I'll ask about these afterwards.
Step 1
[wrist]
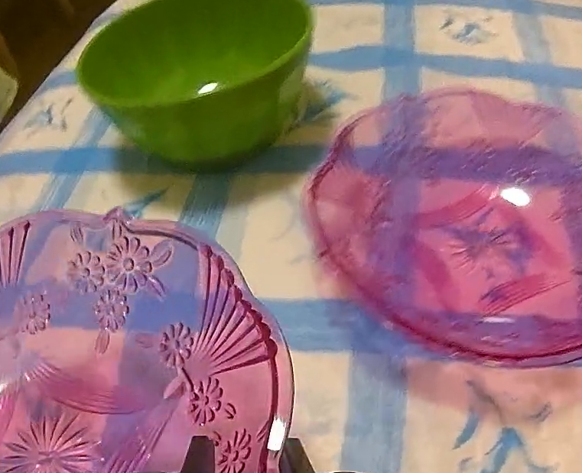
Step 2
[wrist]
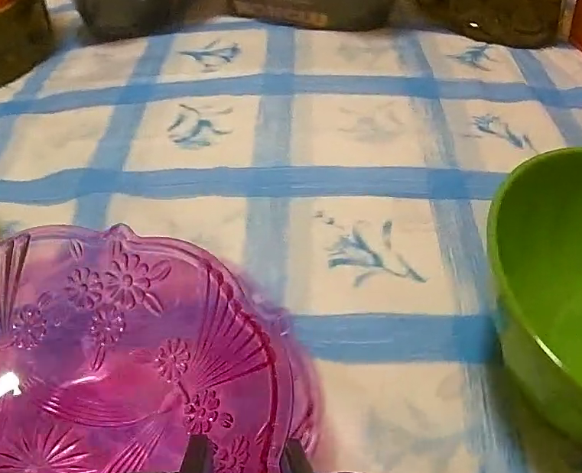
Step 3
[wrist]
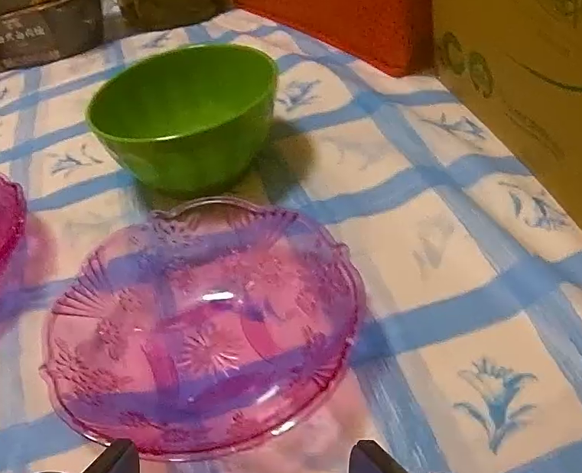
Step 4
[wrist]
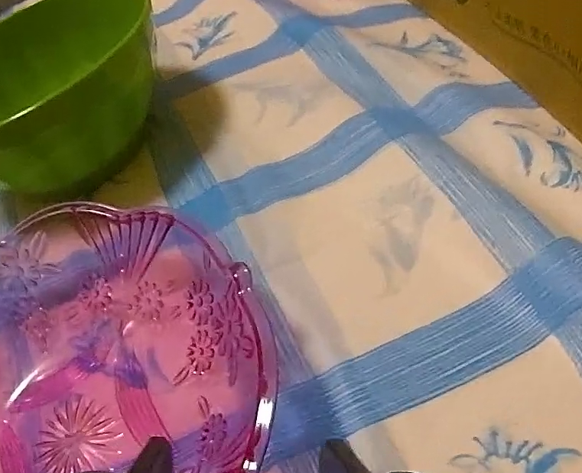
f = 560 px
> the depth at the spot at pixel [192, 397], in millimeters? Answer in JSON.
{"result_mm": 207}
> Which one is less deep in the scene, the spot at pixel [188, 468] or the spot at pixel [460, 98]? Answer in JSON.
{"result": "spot at pixel [188, 468]"}
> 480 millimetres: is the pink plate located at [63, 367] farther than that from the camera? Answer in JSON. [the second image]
{"result": false}
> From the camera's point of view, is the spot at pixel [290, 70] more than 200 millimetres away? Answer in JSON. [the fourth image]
{"result": true}
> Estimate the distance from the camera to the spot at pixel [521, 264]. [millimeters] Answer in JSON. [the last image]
{"result_mm": 218}
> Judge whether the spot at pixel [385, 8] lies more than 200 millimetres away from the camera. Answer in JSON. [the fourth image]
{"result": true}
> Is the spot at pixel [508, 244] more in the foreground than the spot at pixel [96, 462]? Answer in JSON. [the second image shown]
{"result": false}
